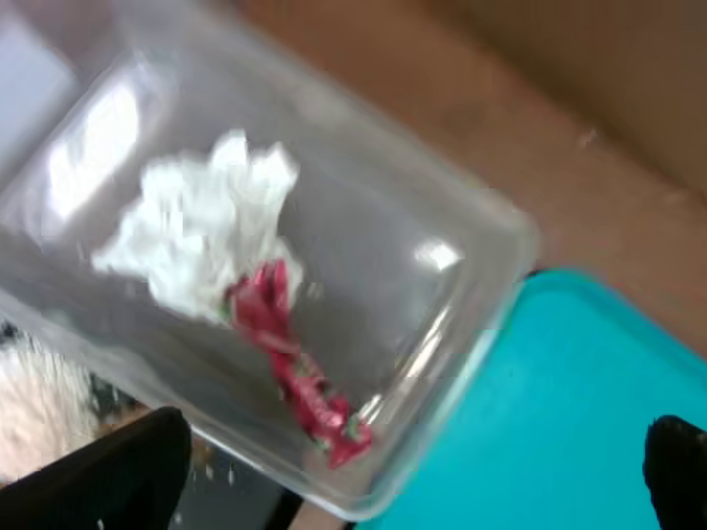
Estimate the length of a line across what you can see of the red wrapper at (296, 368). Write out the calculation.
True size ≈ 12.9 cm
Edges: (250, 277), (345, 462)
Size in the image = √((345 - 250)² + (462 - 277)²) = 208 px
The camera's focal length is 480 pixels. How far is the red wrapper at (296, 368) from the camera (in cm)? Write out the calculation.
Distance from the camera = focal length · true size / size in the image = 480 · 12.9 / 208 = 29.8 cm
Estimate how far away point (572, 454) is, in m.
0.36
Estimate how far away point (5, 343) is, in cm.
31.0
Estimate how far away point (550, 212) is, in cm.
39.3
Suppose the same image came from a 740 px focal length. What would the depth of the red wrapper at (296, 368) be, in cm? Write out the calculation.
Distance from the camera = focal length · true size / size in the image = 740 · 12.9 / 208 = 45.9 cm
